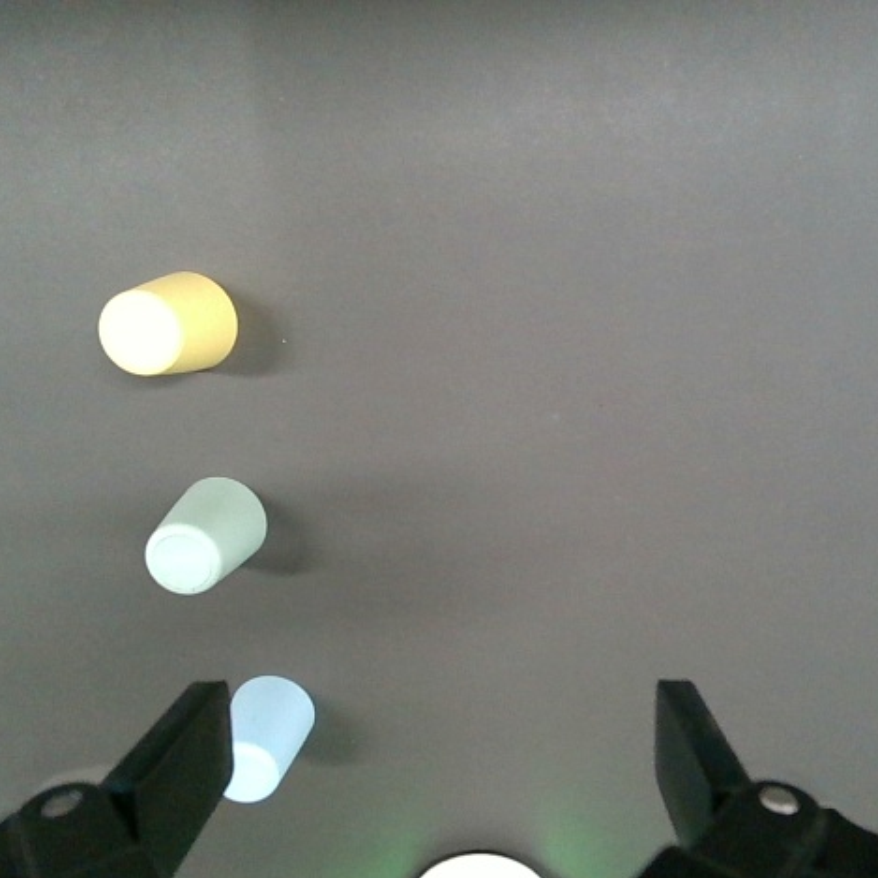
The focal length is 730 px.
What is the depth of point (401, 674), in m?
0.65
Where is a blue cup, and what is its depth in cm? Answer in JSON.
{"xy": [270, 736], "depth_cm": 58.4}
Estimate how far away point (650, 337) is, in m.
0.56
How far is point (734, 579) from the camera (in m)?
0.62
